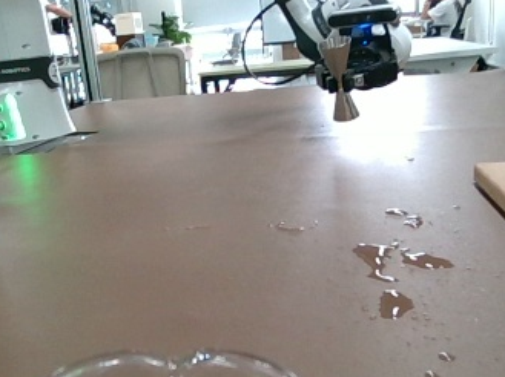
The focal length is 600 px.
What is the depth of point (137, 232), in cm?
52.9
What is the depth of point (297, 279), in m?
0.399
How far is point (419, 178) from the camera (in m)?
0.616
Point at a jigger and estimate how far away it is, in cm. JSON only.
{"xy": [332, 49], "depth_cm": 86.2}
